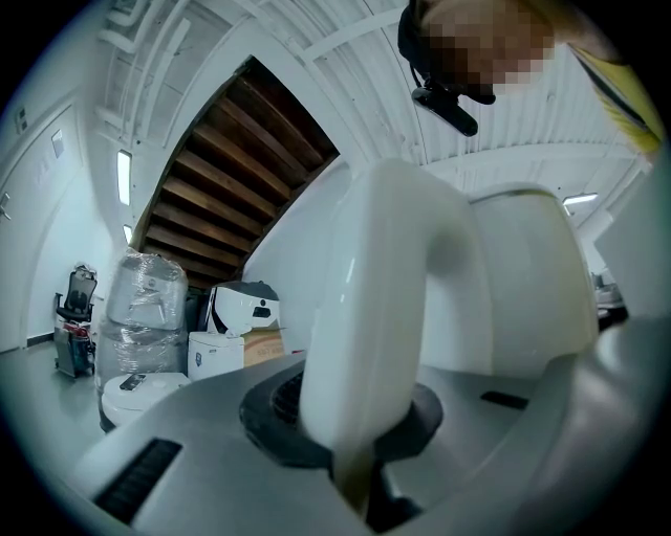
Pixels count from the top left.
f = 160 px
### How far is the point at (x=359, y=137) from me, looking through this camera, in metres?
It's 1.281 m away.

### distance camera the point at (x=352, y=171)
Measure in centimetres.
Depth: 162.2 cm.

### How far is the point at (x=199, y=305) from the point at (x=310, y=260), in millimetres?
Estimated: 1292 mm.

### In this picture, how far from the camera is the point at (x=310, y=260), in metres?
The depth is 1.491 m.

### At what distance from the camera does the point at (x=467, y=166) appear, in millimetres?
Maybe 1423 mm.

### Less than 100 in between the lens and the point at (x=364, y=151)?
Yes.

